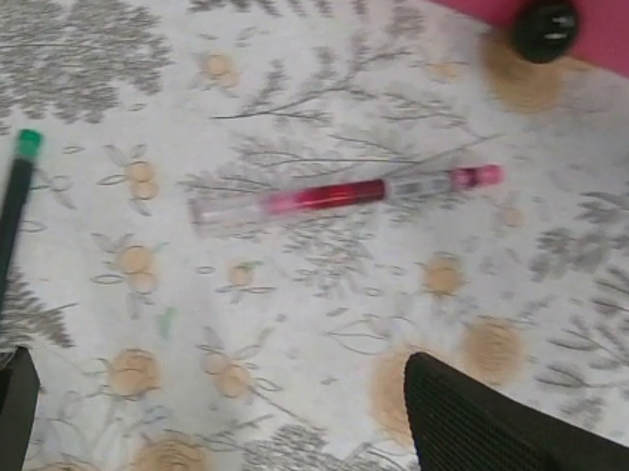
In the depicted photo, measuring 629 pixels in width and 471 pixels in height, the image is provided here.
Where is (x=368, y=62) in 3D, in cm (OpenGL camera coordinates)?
(2.3, 7.9, -30.6)

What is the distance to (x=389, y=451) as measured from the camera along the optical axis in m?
0.26

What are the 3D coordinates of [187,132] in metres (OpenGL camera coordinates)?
(-0.053, 0.043, -0.265)

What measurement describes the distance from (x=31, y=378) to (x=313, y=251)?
0.15 meters

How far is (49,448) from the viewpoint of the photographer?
0.21m

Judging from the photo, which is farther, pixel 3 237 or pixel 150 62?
pixel 150 62

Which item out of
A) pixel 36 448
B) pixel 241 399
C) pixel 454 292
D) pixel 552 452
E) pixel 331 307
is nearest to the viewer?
pixel 552 452

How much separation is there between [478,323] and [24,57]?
0.725ft

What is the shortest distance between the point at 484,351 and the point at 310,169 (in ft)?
0.35

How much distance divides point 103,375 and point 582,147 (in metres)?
0.25

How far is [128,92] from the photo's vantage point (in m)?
0.26

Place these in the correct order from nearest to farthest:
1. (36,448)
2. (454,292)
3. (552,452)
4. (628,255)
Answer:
(552,452), (36,448), (454,292), (628,255)

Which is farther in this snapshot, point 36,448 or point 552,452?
point 36,448

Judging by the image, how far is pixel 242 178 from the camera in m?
0.27

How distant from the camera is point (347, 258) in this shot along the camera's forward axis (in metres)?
0.27

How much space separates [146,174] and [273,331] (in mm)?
81

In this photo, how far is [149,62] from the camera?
0.27 meters

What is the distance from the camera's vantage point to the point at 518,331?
11.52 inches

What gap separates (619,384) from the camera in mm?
303

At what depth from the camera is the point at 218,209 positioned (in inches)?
9.85

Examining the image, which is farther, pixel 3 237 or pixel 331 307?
pixel 331 307

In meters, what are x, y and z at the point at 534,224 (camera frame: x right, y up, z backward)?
(0.100, 0.004, -0.312)

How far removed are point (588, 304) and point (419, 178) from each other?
99mm
